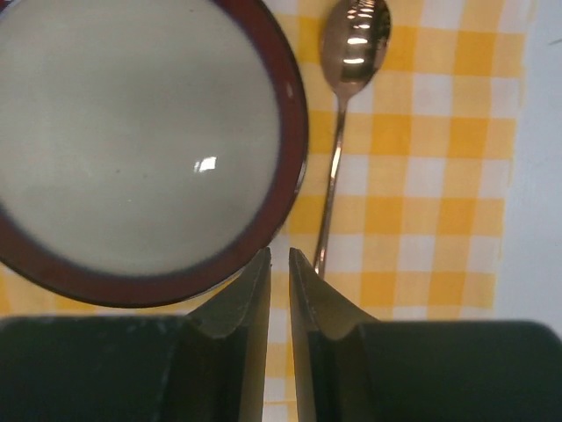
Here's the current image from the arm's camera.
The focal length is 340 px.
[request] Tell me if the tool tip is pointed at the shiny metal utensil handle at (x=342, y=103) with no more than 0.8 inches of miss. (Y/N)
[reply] N
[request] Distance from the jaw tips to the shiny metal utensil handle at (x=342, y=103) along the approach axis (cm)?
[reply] It's 10.4 centimeters.
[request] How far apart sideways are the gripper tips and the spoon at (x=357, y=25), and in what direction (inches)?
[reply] Something like 1.6 inches to the right.
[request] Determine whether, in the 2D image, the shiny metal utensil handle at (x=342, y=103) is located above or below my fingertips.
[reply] The shiny metal utensil handle at (x=342, y=103) appears above the fingertips in the 2D image.
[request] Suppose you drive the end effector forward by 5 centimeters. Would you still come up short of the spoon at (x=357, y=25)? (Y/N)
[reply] Y
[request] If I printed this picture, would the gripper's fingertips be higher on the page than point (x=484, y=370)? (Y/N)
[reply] Y.
